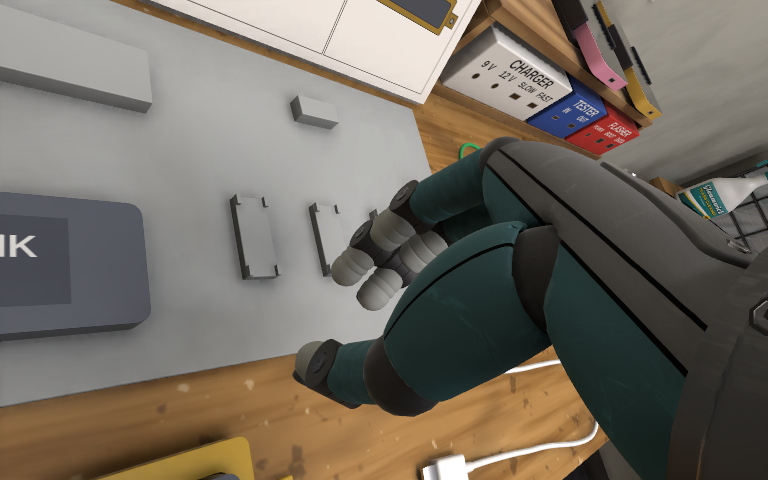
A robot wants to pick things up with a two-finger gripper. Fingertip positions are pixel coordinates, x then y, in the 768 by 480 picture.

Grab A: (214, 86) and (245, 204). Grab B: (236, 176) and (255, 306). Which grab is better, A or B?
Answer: B

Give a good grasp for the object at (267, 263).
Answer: [[211, 238], [287, 239]]

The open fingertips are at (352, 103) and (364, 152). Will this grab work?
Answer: No

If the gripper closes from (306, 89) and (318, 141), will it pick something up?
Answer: Yes

